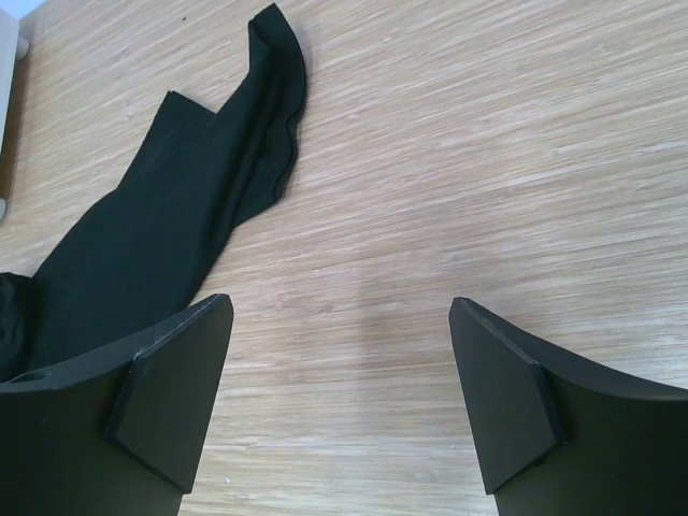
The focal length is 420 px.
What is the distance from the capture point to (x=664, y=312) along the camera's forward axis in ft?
0.585

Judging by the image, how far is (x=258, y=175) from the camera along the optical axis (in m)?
0.297

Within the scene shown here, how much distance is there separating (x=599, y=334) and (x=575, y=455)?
140 millimetres

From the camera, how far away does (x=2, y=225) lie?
456mm

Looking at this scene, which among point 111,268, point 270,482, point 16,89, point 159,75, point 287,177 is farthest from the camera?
point 16,89

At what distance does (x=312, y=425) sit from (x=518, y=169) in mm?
181

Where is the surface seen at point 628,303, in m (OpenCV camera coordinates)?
(0.126, 0.021, 0.185)

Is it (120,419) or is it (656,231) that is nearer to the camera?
(120,419)

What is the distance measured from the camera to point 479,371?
4.65 inches

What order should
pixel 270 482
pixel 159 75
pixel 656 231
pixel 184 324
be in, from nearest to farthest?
pixel 184 324
pixel 656 231
pixel 270 482
pixel 159 75

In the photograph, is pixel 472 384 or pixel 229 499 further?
pixel 229 499

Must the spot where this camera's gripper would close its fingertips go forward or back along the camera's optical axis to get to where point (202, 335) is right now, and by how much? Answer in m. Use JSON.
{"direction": "back", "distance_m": 0.028}

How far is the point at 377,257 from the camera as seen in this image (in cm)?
24.5

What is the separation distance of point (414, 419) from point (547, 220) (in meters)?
0.121

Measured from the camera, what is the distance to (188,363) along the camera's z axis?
11.2cm

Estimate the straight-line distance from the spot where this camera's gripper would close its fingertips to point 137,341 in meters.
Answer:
0.069

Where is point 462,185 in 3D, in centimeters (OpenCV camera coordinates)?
(6.5, -4.0, 23.2)

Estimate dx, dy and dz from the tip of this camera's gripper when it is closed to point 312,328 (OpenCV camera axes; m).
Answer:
(-0.017, 0.025, 0.104)

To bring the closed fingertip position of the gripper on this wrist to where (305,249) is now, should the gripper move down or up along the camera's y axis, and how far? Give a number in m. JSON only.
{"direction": "up", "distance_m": 0.023}

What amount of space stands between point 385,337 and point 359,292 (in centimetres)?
3.0

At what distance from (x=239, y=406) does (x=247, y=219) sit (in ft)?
0.407

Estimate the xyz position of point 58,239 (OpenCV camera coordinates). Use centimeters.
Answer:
(-27.6, -1.8, 40.0)

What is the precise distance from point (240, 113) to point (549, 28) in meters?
0.201

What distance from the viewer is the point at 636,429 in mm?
55

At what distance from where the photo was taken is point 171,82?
1.235ft

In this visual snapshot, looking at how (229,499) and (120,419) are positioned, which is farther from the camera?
(229,499)

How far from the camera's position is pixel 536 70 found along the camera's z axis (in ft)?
0.749
